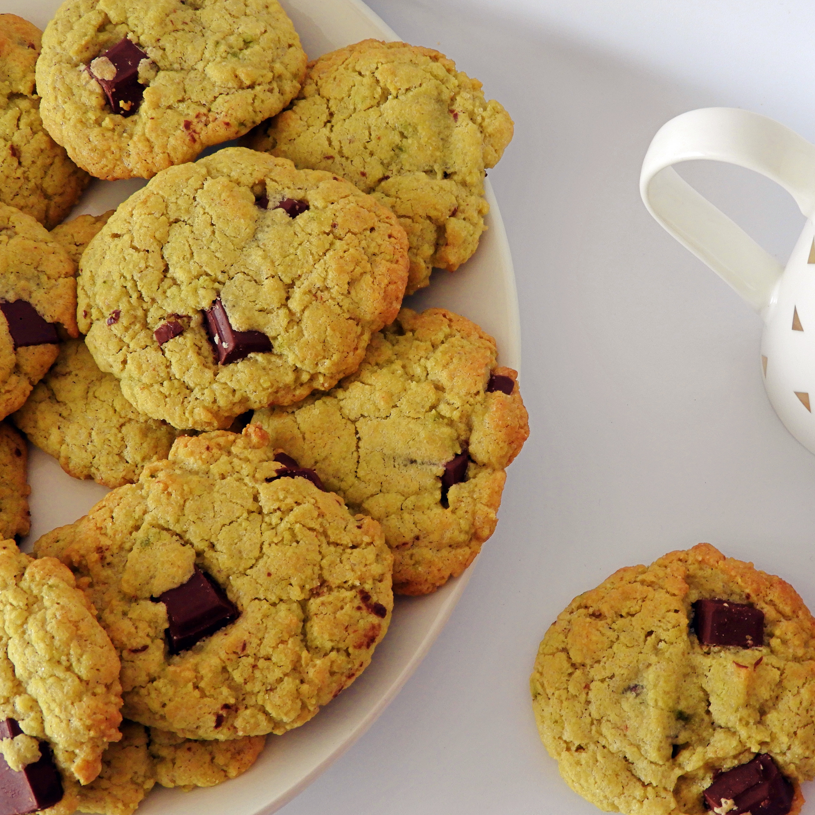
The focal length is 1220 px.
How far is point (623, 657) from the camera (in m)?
0.332
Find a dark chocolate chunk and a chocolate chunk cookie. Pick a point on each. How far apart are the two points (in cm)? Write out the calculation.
Dark chocolate chunk: at (196, 612), depth: about 29.8 cm
Chocolate chunk cookie: at (229, 589), depth: about 30.4 cm
Gap across the image: about 0.8 cm
Depth gap = 30.4 - 29.8 = 0.6 cm
Straight-line distance = sqrt(gap across the image^2 + depth gap^2) = sqrt(0.8^2 + 0.6^2) = 1.0 cm
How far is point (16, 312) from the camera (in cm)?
32.2
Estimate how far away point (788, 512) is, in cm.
37.5
